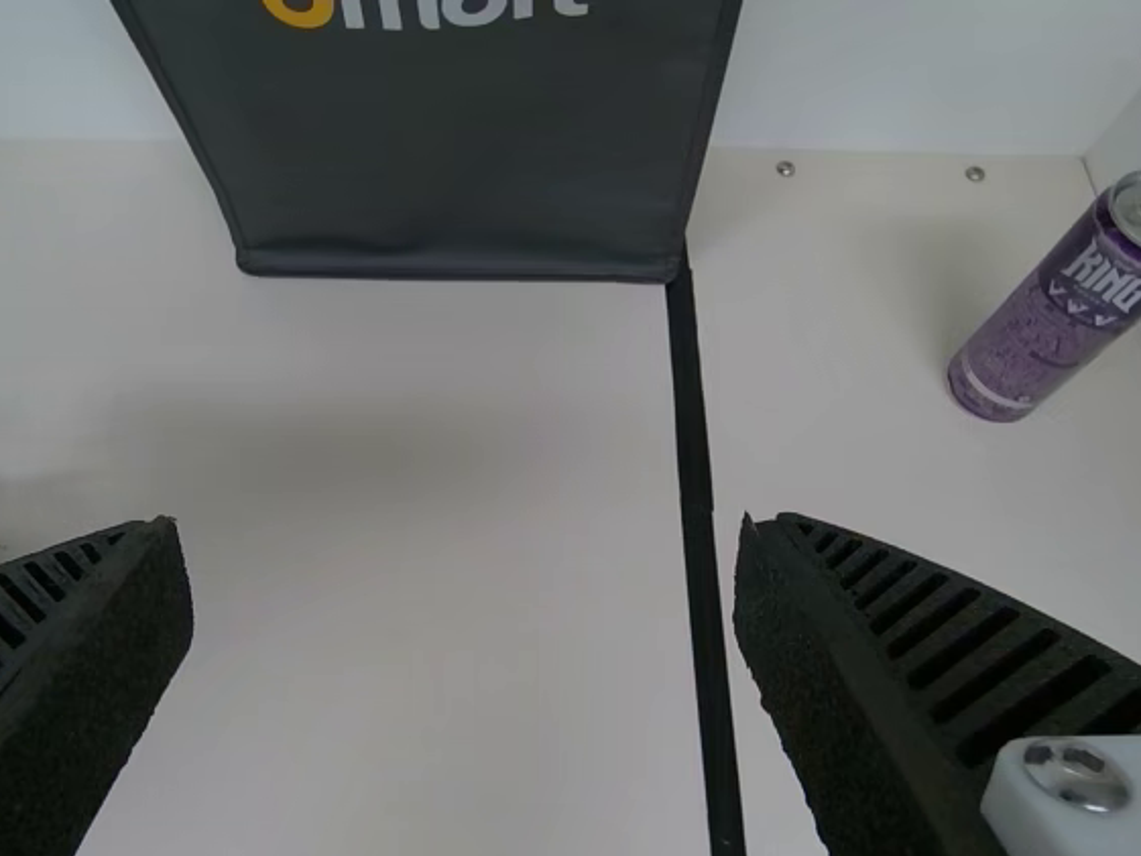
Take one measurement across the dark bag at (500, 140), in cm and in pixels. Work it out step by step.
Real size ≈ 29.0 cm
Endpoints: (190, 140), (706, 140)
Size in pixels = 706 - 190 = 516 px
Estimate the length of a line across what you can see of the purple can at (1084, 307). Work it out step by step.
Real size ≈ 5.2 cm
Endpoints: (1039, 265), (1115, 336)
Size in pixels = √((1115 - 1039)² + (336 - 265)²) = 104 px
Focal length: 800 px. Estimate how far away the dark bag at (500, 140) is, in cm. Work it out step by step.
Depth = focal length × real size / size in pixels = 800 × 29.0 / 516 = 45.0 cm
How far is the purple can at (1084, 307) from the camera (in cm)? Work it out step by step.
Depth = focal length × real size / size in pixels = 800 × 5.2 / 104 = 40.0 cm
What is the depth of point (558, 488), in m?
0.478
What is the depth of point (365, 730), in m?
0.419
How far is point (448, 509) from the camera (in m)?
0.471
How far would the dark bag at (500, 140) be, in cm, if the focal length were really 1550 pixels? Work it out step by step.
Depth = focal length × real size / size in pixels = 1550 × 29.0 / 516 = 87.1 cm
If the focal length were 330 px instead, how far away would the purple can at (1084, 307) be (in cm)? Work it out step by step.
Depth = focal length × real size / size in pixels = 330 × 5.2 / 104 = 16.5 cm
